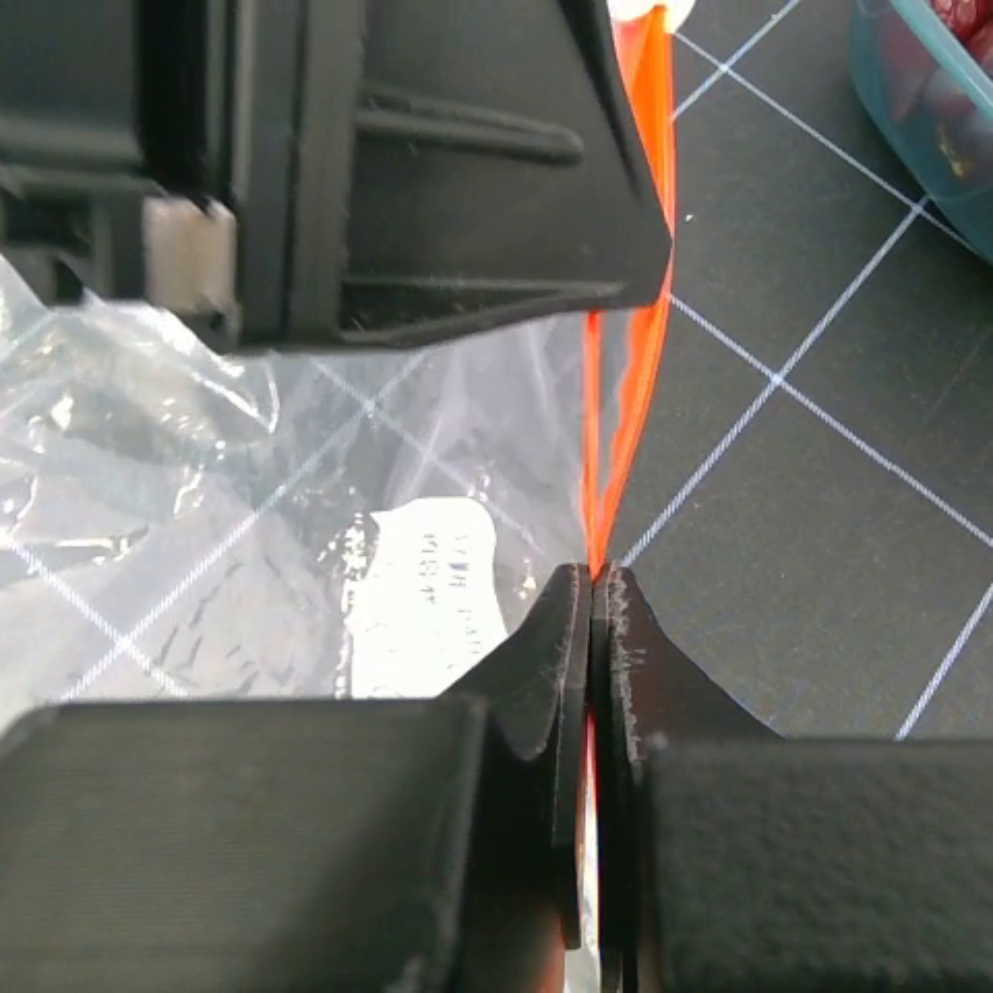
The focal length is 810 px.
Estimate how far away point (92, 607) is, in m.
0.251
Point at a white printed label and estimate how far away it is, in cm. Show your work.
Location: (427, 619)
Edge pixels: (353, 602), (495, 593)
Size in pixels = √((495 - 353)² + (602 - 593)²) = 142 px
Actual size ≈ 4.6 cm
Distance from the camera = focal length · actual size / size in pixels = 810 · 4.6 / 142 = 26.2 cm
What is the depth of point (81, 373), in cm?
27.3
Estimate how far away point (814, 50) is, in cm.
36.0
